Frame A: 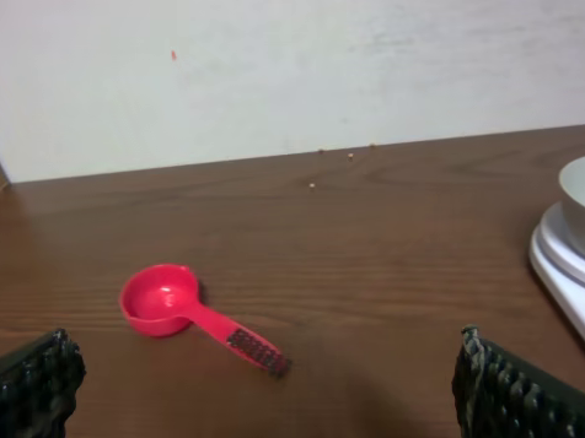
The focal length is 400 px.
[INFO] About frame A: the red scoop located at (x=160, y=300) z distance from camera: 34.9 cm.
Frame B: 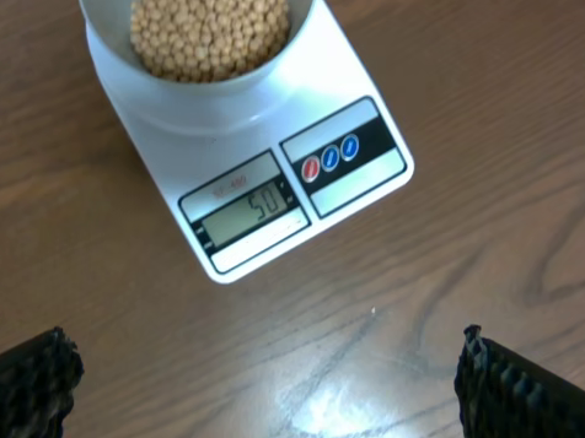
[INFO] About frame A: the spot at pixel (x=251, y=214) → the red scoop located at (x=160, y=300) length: 16.5 cm.
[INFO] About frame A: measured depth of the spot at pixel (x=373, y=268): 36.8 cm.
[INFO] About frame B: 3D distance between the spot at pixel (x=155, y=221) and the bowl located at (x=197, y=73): 10.1 cm.
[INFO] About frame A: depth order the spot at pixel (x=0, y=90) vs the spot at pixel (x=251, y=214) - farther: The spot at pixel (x=0, y=90).
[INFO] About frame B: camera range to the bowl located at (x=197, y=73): 21.7 cm.
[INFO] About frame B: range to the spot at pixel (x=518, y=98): 28.8 cm.
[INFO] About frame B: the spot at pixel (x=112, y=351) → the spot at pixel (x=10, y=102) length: 18.2 cm.
